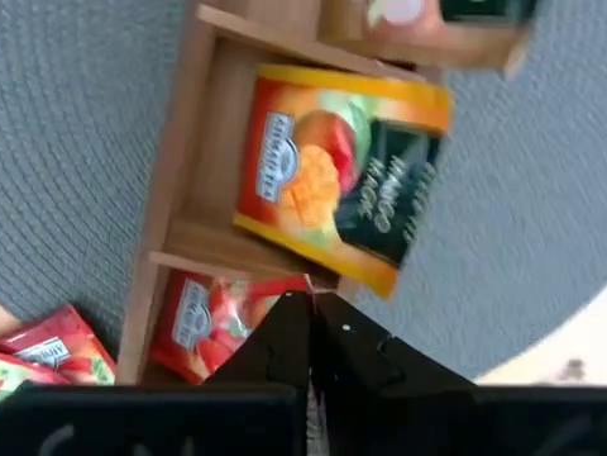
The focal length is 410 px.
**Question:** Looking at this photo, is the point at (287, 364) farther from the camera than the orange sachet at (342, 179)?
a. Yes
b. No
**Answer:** b. No

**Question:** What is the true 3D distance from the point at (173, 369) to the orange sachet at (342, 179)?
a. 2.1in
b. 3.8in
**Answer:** b. 3.8in

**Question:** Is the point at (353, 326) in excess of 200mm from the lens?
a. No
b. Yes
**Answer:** a. No

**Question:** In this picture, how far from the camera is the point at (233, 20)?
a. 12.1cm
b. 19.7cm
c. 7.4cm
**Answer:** a. 12.1cm

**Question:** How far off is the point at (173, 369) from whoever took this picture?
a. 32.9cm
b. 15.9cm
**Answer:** b. 15.9cm

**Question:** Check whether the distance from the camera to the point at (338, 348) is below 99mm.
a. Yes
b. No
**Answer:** a. Yes

